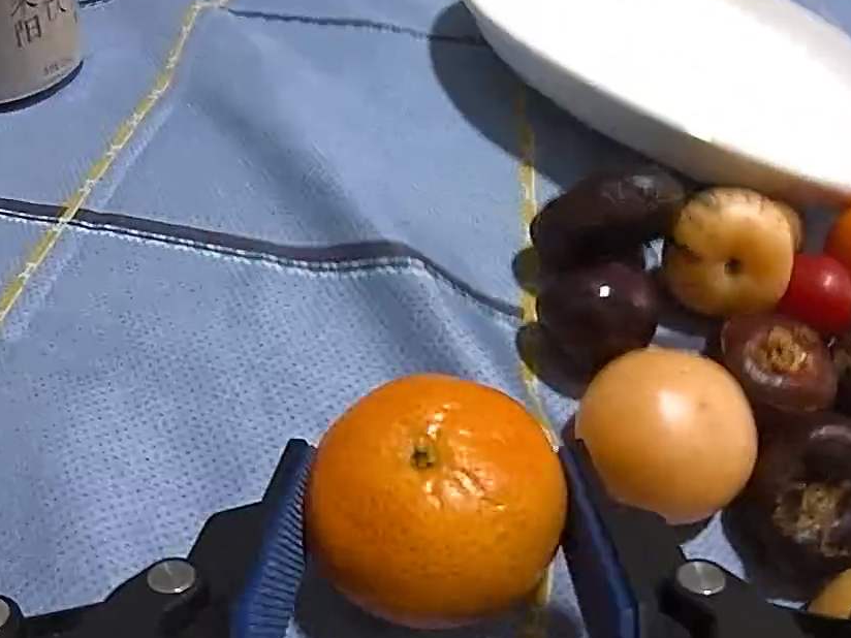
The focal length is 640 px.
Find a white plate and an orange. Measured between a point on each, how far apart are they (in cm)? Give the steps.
White plate: at (658, 46), depth ≈ 30.5 cm
Orange: at (434, 493), depth ≈ 9.6 cm
Gap in the image plane ≈ 20.4 cm
Depth gap = 30.5 - 9.6 = 20.9 cm
Total distance = √(gap in the image plane² + depth gap²) = √(20.4² + 20.9²) = 29.2 cm
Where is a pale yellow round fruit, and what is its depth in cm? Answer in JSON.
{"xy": [663, 423], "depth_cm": 12.7}
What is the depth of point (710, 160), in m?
0.192
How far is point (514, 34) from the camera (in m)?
0.212
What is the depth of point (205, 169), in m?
0.203
